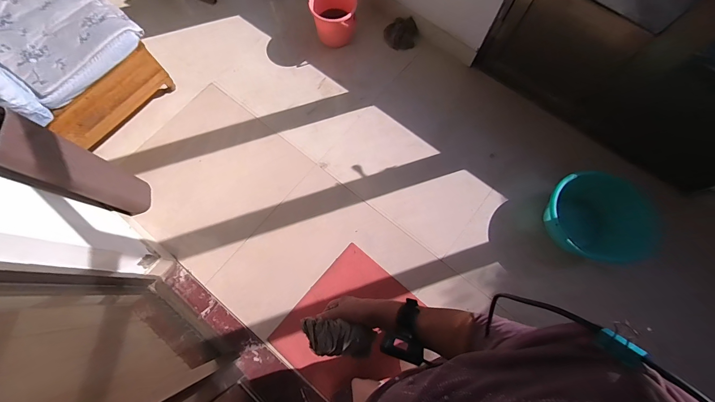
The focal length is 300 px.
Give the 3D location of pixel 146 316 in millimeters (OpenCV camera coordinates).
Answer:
(-894, 490, 1289)

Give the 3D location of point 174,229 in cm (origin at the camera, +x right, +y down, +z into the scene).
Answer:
(-90.3, 14.3, 150.8)

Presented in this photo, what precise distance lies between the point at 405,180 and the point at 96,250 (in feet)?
5.07

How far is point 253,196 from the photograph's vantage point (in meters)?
1.58

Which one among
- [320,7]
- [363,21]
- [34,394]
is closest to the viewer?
[34,394]

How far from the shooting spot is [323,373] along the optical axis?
127.1 centimetres

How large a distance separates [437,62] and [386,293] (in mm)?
1350

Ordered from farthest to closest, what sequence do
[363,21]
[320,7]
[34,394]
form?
[363,21] > [320,7] > [34,394]

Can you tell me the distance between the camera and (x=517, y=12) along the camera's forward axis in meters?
1.37

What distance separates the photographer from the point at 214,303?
1355mm

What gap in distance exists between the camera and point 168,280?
4.509 feet

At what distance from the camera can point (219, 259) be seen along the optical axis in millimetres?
1425

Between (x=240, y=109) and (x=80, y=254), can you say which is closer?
(x=80, y=254)

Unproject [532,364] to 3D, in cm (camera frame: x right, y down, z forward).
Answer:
(15.0, 13.9, 26.0)

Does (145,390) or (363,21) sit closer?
(145,390)

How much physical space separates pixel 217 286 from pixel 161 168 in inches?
25.39

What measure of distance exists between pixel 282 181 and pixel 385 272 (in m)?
0.69

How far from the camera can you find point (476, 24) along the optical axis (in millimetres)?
1582

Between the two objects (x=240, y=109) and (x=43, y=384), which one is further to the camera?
(x=240, y=109)

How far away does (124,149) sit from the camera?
152.7 centimetres

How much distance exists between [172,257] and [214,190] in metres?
0.37

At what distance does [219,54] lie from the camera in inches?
66.97

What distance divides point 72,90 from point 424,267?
5.530 feet
